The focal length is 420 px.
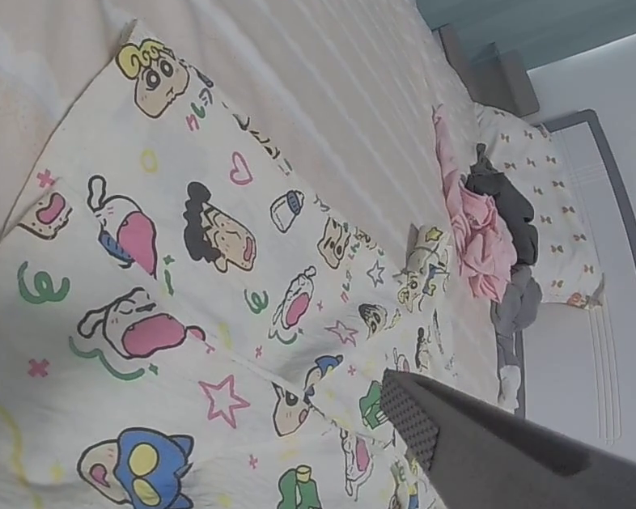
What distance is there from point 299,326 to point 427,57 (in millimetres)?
926

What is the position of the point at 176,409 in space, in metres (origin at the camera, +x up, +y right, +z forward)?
(-0.070, -0.059, 0.178)

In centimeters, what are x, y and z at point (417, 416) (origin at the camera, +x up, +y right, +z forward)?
(-3.6, 2.3, 9.6)

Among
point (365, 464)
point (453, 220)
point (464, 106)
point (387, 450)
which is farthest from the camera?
point (464, 106)

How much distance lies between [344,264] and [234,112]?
0.169 meters

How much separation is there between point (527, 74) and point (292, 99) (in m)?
1.779

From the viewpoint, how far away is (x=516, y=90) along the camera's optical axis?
1.664 meters

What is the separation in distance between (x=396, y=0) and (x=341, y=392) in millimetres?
897

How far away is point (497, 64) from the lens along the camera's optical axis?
1668 millimetres

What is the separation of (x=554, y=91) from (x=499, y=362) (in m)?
1.258

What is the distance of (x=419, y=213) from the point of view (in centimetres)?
61.3

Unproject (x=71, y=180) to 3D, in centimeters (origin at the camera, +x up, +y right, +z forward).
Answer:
(2.8, -10.0, 15.0)

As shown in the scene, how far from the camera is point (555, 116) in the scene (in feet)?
5.488

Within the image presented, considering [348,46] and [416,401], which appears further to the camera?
[348,46]

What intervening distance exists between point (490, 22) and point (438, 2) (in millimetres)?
263

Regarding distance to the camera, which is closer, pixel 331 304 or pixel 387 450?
pixel 331 304

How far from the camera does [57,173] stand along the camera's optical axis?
14.4 centimetres

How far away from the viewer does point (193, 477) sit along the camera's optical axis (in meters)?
0.172

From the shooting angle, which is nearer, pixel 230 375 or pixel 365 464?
pixel 230 375

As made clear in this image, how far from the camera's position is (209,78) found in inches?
9.72

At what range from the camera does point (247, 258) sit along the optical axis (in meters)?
0.249

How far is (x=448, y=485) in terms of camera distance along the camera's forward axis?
0.273 ft

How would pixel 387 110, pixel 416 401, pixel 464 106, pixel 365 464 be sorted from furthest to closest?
pixel 464 106
pixel 387 110
pixel 365 464
pixel 416 401
